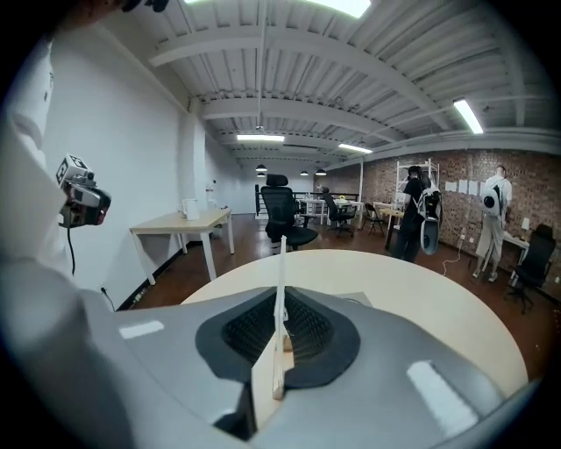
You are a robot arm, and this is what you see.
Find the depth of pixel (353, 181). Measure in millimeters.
5342 mm.

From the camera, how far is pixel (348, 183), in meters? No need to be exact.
5.71 m.

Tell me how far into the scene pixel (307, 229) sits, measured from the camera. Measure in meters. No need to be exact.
1.77 m.

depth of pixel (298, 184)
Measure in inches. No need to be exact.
227 in.

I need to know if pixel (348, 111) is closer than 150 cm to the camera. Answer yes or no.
No.

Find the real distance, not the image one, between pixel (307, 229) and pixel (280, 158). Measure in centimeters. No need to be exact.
461 cm.

